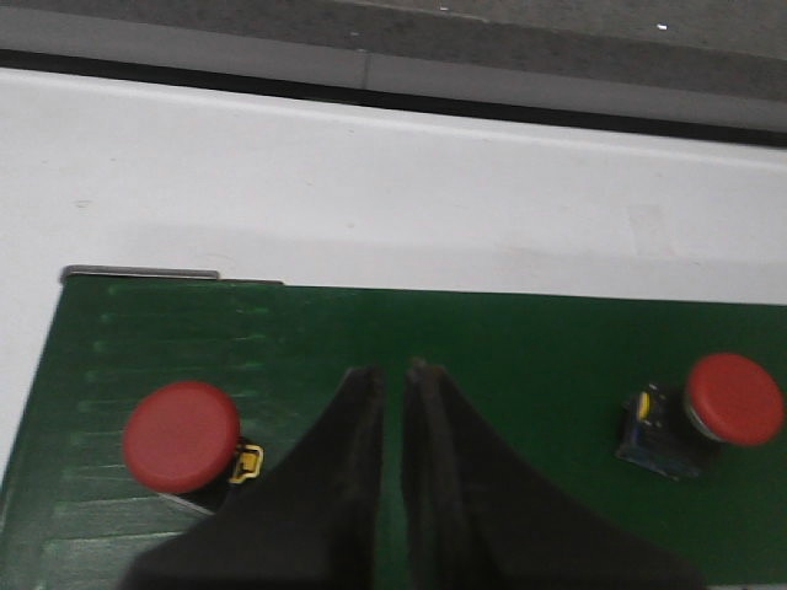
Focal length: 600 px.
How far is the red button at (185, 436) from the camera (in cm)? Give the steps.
Physical size ≈ 3.8 cm
Endpoints: (123, 436), (237, 436)
Apparent size = 237 - 123 = 114 px
Depth = focal length × physical size / apparent size = 600 × 3.8 / 114 = 20.0 cm
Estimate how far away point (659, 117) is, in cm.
50.2
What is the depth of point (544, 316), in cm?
33.0
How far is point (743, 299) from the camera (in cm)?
43.3
